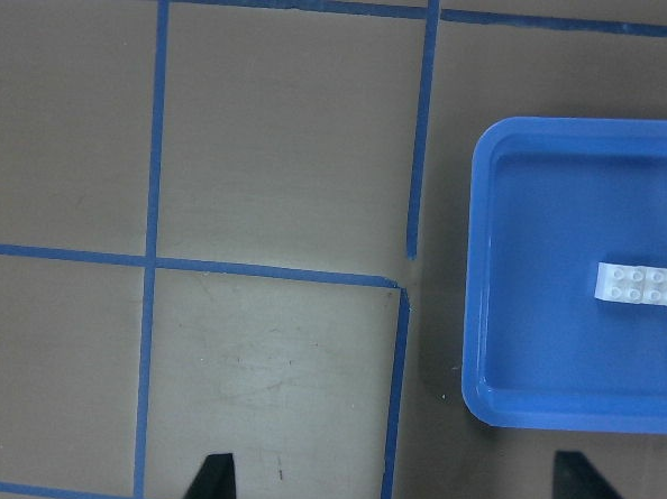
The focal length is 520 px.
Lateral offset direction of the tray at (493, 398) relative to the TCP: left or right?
right
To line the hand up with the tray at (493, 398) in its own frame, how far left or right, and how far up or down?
right by 10.8 cm, then down by 9.2 cm
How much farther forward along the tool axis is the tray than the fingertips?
roughly 30.1 cm
